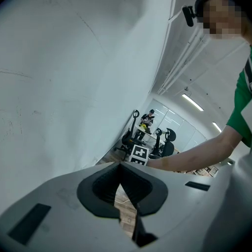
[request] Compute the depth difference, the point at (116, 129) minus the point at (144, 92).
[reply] -432 mm
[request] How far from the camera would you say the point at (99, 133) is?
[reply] 549 mm
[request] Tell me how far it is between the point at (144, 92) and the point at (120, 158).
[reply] 1559 mm
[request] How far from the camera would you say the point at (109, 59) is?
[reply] 217 mm
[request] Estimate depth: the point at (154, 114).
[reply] 3914 mm
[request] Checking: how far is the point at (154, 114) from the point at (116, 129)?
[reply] 3352 mm
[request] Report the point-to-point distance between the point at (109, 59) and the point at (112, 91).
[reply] 177 mm
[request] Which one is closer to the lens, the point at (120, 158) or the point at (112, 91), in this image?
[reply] the point at (112, 91)
